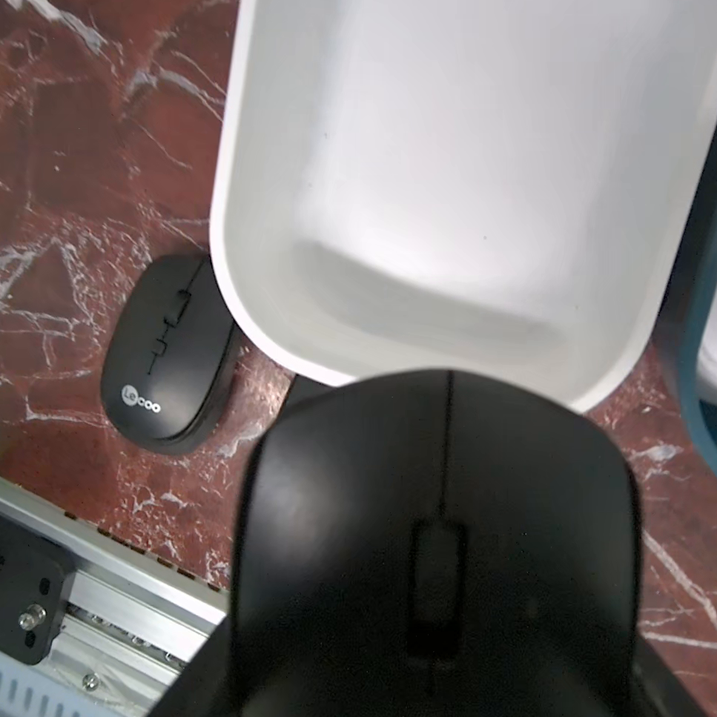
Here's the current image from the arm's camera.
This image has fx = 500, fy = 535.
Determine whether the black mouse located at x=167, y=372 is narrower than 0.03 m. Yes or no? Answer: no
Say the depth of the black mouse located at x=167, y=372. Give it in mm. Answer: Around 238 mm.
